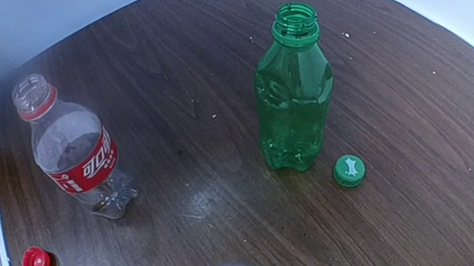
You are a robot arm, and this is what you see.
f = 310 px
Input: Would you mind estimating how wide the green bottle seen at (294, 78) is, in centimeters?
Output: 5.7 cm
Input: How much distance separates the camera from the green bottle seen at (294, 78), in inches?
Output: 7.9 in
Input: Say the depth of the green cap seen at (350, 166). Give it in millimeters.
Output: 275 mm
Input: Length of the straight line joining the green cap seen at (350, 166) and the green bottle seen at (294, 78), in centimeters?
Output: 12.0 cm
